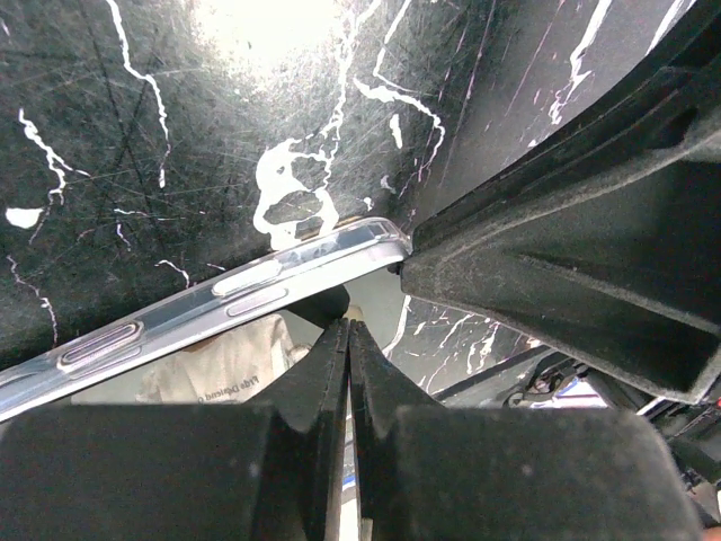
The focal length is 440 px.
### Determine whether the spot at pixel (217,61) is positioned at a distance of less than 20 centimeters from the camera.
yes

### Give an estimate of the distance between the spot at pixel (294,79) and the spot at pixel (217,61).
distance from the spot at pixel (294,79) to the spot at pixel (217,61) is roughly 1.7 centimeters

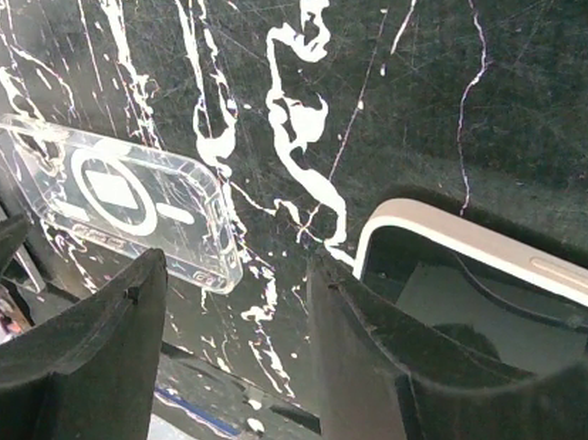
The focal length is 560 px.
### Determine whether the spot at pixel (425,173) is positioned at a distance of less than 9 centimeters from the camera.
no

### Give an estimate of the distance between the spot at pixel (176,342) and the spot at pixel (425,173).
distance from the spot at pixel (176,342) to the spot at pixel (425,173) is roughly 24.9 centimeters

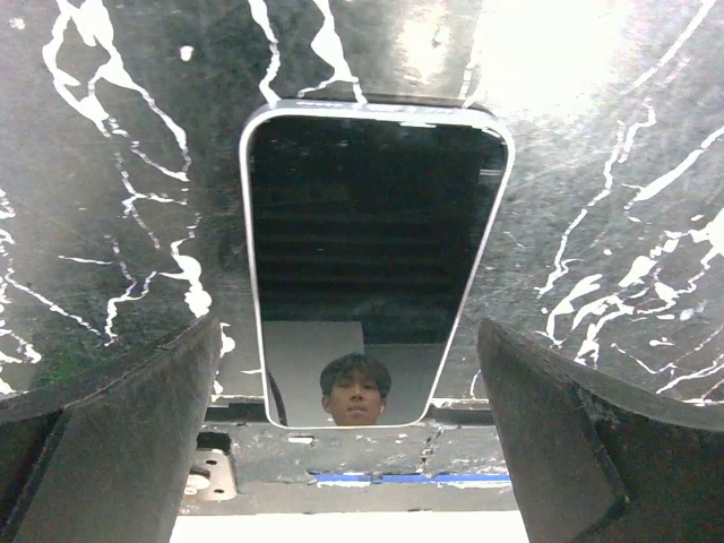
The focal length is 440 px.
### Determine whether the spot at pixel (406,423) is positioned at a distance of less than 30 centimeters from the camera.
yes

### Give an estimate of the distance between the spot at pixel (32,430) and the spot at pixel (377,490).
distance from the spot at pixel (32,430) to the spot at pixel (377,490) is roughly 26.1 centimeters

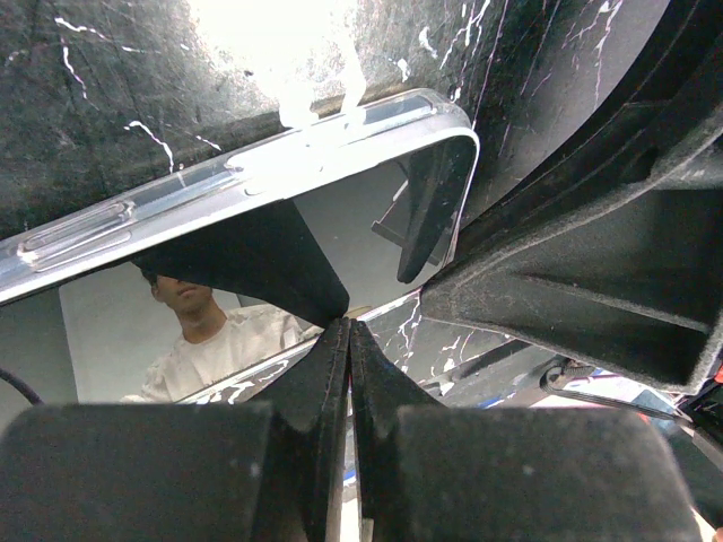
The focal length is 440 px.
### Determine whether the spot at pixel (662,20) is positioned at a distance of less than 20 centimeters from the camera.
yes

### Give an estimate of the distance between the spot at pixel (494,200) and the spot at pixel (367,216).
distance from the spot at pixel (494,200) to the spot at pixel (367,216) is roughly 6.3 centimeters

